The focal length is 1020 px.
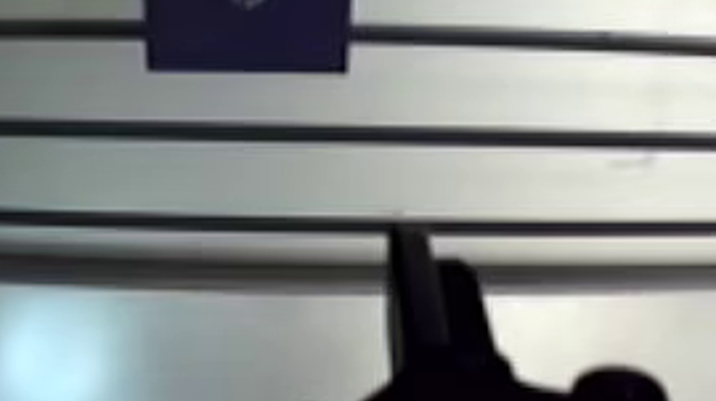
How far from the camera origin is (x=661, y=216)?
49.7 cm

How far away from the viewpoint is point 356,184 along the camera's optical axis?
48.1 cm

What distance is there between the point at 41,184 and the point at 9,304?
7.0 cm

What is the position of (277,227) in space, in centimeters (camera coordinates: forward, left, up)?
(49.3, 3.9, -1.3)

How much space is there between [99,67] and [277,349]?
170 mm

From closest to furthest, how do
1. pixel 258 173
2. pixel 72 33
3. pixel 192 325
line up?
pixel 72 33 < pixel 258 173 < pixel 192 325

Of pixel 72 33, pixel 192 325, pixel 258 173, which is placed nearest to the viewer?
pixel 72 33

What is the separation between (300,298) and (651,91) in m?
0.196

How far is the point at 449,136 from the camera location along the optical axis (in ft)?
1.551

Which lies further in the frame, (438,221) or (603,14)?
(438,221)

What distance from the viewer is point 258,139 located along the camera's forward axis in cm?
46.6

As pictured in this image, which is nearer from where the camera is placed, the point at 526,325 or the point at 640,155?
the point at 640,155

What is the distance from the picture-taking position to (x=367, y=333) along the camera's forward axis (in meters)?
0.513

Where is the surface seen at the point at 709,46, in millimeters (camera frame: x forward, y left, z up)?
(453, -165, 70)

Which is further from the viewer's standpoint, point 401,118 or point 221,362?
point 221,362

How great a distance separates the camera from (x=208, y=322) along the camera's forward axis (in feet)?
1.659

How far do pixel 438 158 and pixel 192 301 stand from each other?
14.0 centimetres

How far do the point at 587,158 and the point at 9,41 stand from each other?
0.274 m

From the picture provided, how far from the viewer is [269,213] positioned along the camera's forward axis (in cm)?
48.6

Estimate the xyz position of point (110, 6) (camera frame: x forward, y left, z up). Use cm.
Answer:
(42.6, 10.7, 8.3)

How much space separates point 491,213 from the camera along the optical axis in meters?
0.490

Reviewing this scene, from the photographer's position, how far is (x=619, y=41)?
1.484 feet

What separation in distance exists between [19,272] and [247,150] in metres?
0.135
